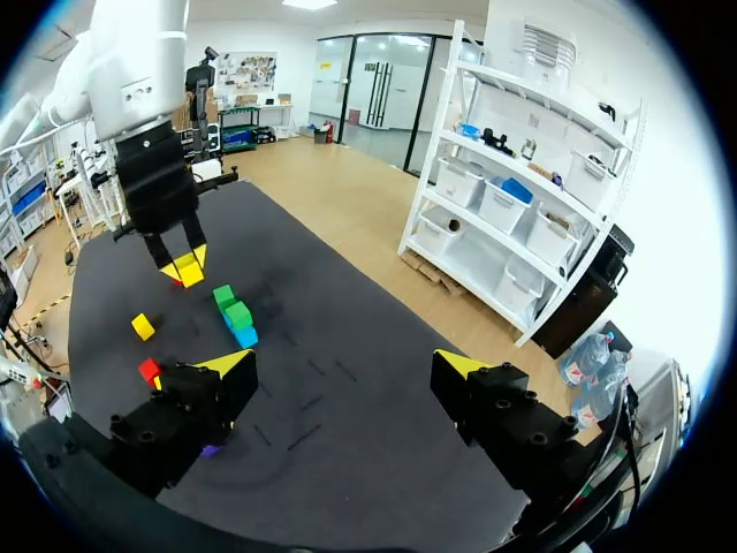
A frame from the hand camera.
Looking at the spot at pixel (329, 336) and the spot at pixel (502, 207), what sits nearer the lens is the spot at pixel (329, 336).
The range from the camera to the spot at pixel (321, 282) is 49 cm.
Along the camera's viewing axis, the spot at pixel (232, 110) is 273 cm out.
